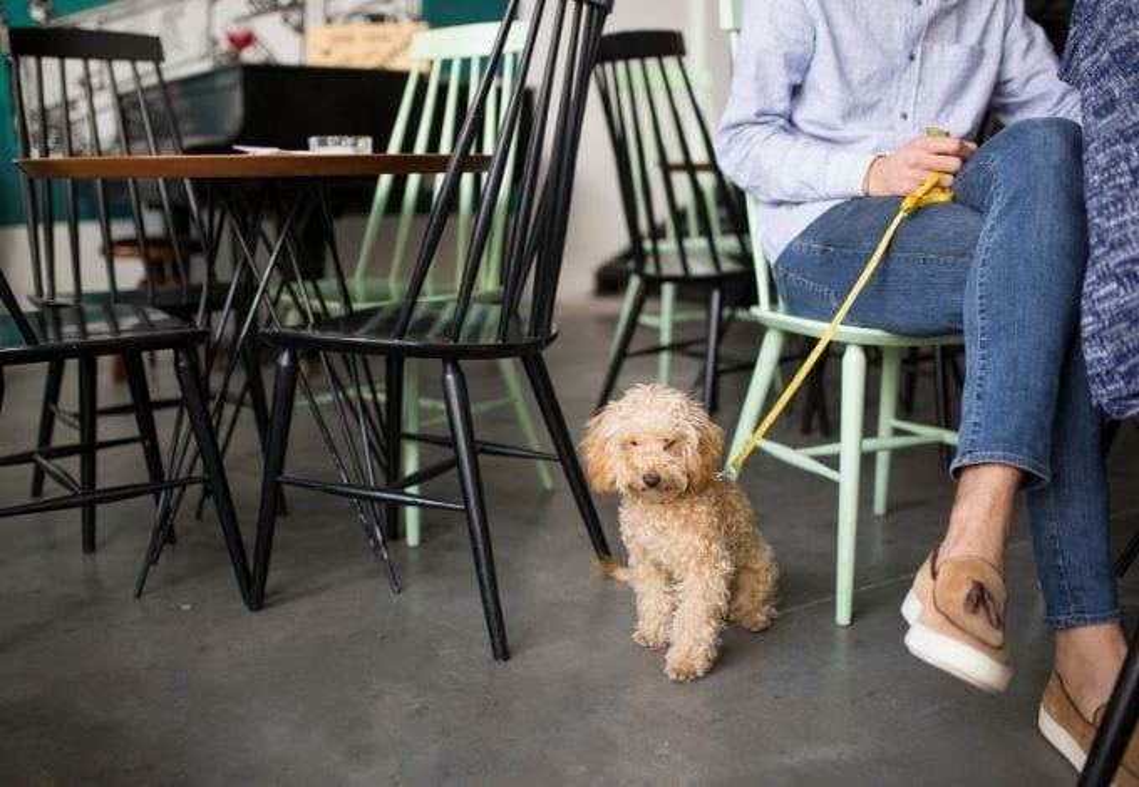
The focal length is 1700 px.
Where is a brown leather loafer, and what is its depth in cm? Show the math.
Position in the image: (960, 620)
Edges: (933, 551), (992, 692)
Size in pixels = √((992 − 933)² + (692 − 551)²) = 153 px
Physical size ≈ 19.4 cm
Depth = focal length × physical size ÷ size in pixels = 1700 × 19.4 ÷ 153 = 215.6 cm
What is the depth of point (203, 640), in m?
2.782
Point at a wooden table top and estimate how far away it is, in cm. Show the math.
Position in the image: (240, 166)
Edges: (19, 166), (488, 163)
Size in pixels = √((488 − 19)² + (166 − 163)²) = 469 px
Physical size ≈ 73.6 cm
Depth = focal length × physical size ÷ size in pixels = 1700 × 73.6 ÷ 469 = 266.8 cm
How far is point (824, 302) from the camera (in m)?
2.822
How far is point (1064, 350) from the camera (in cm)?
227.6
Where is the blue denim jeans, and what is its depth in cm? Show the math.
Position in the image: (1005, 335)
Edges: (940, 205), (1111, 617)
Size in pixels = √((1111 − 940)² + (617 − 205)²) = 446 px
Physical size ≈ 60.6 cm
Depth = focal length × physical size ÷ size in pixels = 1700 × 60.6 ÷ 446 = 231.0 cm
